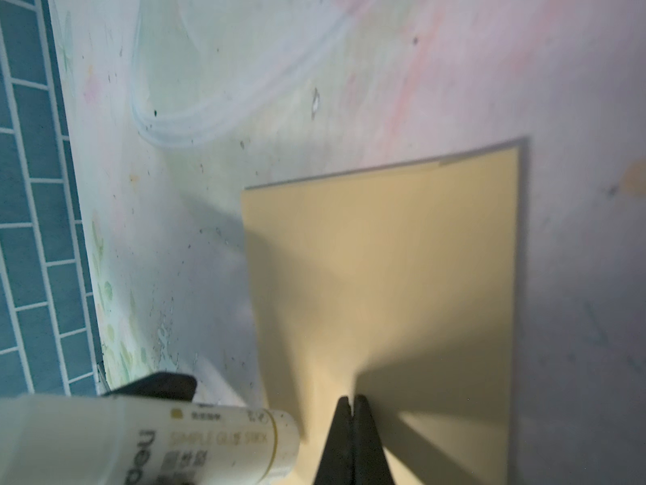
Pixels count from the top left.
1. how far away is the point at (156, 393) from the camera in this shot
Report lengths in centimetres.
9.1 cm.
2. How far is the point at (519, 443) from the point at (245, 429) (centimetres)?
8.7 cm.
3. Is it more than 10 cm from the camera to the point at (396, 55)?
No.
